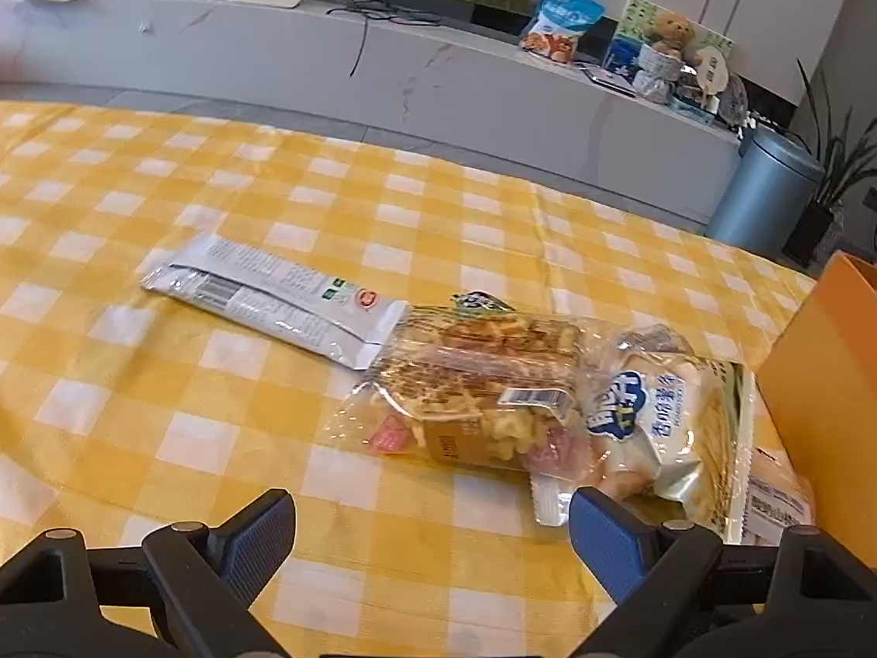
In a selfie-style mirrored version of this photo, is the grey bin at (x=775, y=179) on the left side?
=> Yes.
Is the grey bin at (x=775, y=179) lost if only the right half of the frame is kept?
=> No.
